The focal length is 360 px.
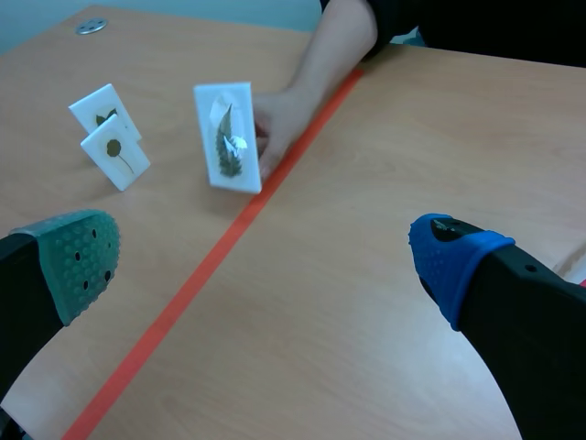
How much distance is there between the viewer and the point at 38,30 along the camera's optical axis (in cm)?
96.8

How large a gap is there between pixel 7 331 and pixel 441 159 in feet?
1.479

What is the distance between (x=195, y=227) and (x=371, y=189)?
21.5 centimetres

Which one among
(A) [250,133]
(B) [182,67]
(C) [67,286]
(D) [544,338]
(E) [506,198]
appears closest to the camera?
(D) [544,338]

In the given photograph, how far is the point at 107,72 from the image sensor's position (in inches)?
27.53

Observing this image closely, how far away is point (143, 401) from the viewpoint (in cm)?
31.3

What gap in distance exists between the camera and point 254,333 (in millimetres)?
339

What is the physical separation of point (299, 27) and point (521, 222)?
1.044 meters

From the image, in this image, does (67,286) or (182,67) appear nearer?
(67,286)

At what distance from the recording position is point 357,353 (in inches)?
12.44

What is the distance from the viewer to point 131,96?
0.633 meters

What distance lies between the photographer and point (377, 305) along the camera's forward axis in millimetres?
341

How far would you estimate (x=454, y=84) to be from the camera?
53.3 centimetres

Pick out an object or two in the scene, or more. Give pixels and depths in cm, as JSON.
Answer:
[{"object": "fern card", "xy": [226, 137], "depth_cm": 37.9}, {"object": "metal disc", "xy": [90, 26], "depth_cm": 86.2}]

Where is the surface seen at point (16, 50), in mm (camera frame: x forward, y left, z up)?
(827, 662, 392)

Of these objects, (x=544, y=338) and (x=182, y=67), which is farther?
(x=182, y=67)

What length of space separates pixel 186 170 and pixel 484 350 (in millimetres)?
463

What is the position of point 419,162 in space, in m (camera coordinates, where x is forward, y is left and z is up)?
(0.447, -0.151, 0.069)
